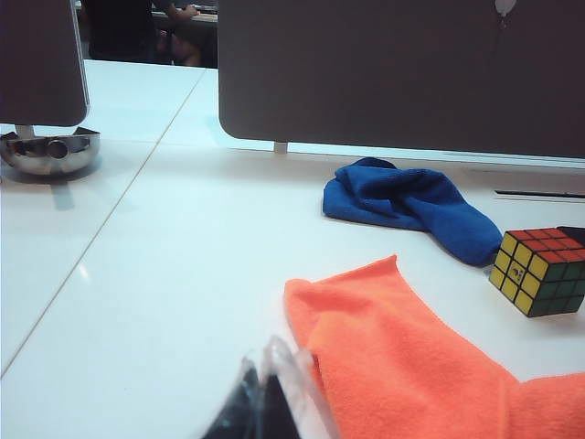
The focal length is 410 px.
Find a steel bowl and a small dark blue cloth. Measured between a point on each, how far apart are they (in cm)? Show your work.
Steel bowl: pixel (59, 155), depth ≈ 51.3 cm
Small dark blue cloth: pixel (372, 192), depth ≈ 51.1 cm
Difference across the image ≈ 38.7 cm
Depth difference = 51.3 − 51.1 = 0.2 cm
Straight-line distance = √(difference across the image² + depth difference²) = √(38.7² + 0.2²) = 38.7 cm
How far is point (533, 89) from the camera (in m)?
0.68
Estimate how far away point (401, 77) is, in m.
0.65
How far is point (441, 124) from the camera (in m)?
0.69
